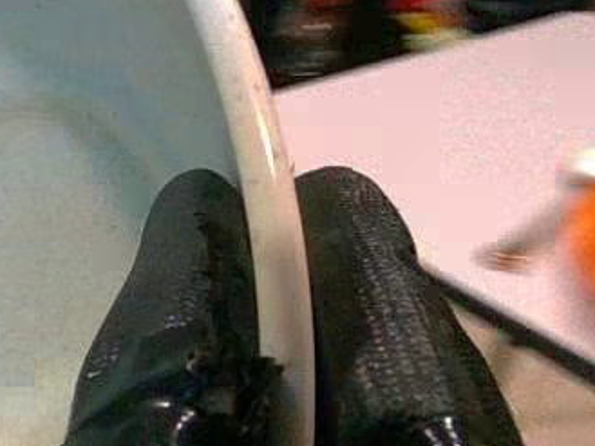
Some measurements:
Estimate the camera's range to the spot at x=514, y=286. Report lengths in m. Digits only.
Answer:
0.430
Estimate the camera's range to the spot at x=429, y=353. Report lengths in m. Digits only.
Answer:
0.064
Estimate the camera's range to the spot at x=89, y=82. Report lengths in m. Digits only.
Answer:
0.115
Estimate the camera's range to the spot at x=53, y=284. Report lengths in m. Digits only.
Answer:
0.126
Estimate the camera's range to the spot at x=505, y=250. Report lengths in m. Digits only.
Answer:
0.460
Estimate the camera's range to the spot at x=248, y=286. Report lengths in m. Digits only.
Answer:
0.068
